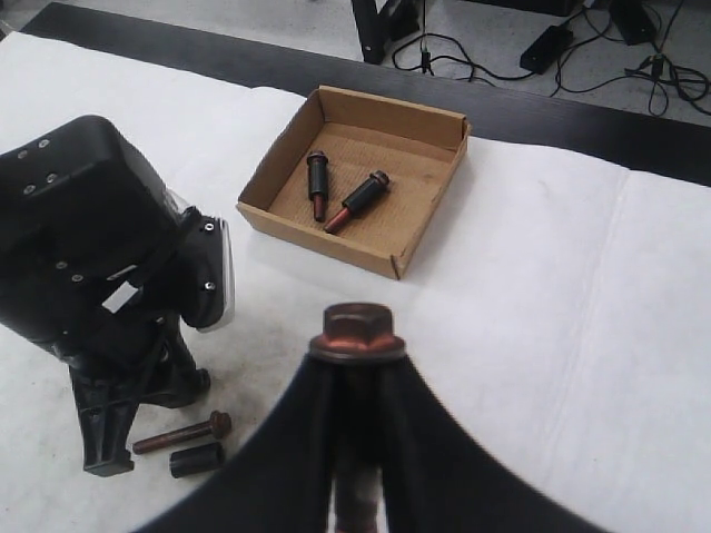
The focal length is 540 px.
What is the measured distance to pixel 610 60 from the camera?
1.487m

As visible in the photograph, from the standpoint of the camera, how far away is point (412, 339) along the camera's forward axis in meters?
0.421

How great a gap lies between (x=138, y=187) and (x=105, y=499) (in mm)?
269

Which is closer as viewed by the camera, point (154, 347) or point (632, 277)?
point (154, 347)

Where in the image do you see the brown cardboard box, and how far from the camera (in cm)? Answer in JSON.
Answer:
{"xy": [333, 245], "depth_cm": 44.1}

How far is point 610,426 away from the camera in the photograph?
0.365 m

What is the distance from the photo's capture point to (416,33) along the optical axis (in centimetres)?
169.7

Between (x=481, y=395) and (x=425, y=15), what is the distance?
162.4 centimetres

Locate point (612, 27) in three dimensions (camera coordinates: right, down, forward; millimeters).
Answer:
(736, -685, 1549)

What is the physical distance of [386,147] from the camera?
0.521 metres

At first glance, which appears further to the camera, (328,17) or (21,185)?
(328,17)

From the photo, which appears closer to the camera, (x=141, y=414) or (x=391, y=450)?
(x=391, y=450)

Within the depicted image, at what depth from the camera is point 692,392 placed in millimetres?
365

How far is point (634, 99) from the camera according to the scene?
1405 mm

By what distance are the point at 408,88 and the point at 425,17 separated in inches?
52.41

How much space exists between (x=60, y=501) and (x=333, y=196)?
320 mm

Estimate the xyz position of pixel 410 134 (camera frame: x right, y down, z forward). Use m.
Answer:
(0.052, -0.126, 0.514)

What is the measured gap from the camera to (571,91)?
4.781ft
